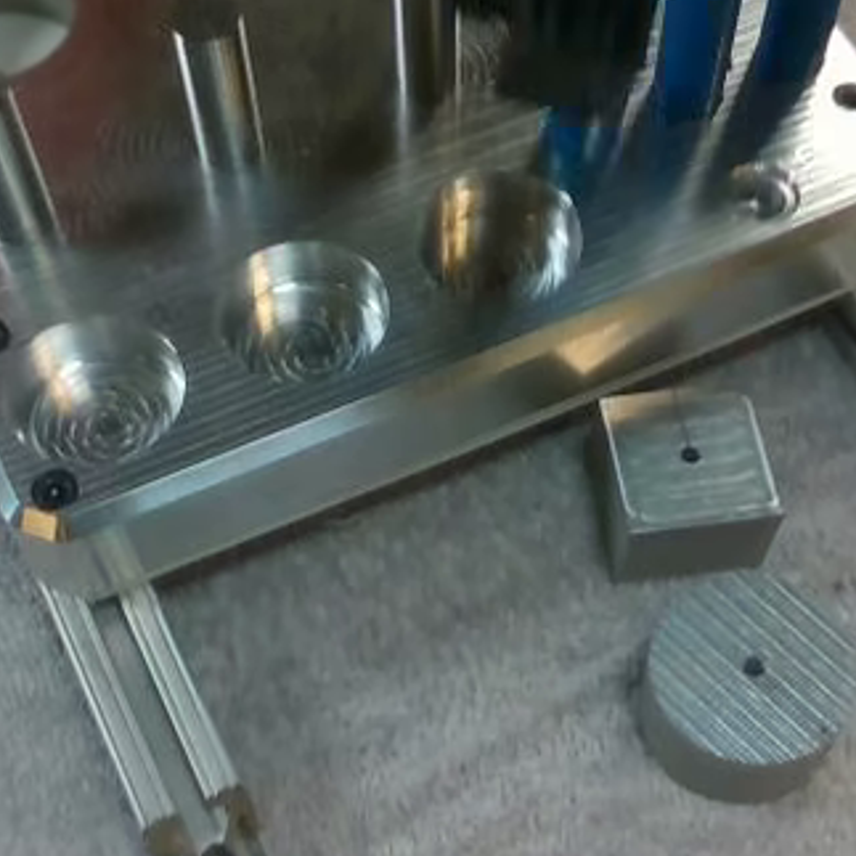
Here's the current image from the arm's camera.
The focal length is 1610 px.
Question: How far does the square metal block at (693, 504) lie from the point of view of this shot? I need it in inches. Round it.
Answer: About 16in.

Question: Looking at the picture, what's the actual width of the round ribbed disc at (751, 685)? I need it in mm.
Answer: Close to 47mm.

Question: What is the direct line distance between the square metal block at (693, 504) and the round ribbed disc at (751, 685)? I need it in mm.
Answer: About 49mm, straight-line.

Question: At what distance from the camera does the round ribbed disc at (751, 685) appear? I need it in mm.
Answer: Depth: 374mm.

